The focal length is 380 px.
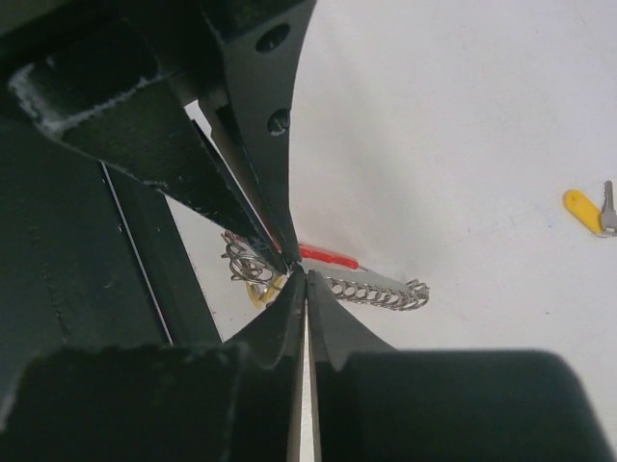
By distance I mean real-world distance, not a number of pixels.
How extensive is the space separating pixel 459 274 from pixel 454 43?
0.219m

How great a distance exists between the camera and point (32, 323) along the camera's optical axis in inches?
10.34

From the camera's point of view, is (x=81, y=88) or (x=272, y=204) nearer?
(x=81, y=88)

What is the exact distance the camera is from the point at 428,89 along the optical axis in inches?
13.46

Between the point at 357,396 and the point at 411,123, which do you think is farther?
the point at 411,123

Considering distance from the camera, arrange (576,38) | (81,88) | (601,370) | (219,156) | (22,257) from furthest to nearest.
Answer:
1. (576,38)
2. (601,370)
3. (22,257)
4. (219,156)
5. (81,88)

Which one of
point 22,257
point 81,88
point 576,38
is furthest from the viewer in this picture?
point 576,38

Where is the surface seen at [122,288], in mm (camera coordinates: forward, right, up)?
(277, -138, -39)

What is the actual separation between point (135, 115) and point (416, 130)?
29.9 centimetres

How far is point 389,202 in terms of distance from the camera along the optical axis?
1.045ft

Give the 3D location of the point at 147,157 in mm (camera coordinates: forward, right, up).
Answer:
(86, -37, 18)

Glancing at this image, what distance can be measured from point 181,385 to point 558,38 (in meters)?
0.476

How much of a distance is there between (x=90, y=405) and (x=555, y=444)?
0.037 meters

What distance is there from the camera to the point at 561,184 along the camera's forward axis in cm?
34.4

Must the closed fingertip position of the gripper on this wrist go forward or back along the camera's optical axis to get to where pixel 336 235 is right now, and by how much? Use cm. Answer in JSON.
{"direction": "forward", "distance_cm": 15.8}

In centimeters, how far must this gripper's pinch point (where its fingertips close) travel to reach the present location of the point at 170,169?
7.3

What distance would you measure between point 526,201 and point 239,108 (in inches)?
12.82

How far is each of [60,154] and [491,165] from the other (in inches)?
14.14

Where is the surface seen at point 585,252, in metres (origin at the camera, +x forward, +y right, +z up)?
(0.336, 0.249, -0.015)

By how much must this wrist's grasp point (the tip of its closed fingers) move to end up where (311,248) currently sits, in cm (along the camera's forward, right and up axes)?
(15.2, 0.3, 0.7)

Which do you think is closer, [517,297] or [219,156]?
[219,156]

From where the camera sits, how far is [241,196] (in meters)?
0.124

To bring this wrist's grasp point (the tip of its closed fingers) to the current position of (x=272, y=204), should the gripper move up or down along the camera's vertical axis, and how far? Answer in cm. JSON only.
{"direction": "up", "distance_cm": 2.8}

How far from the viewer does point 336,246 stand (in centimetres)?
30.6

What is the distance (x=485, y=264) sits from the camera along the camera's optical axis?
1.053 ft

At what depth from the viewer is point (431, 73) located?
1.131ft

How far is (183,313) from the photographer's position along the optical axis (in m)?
0.282
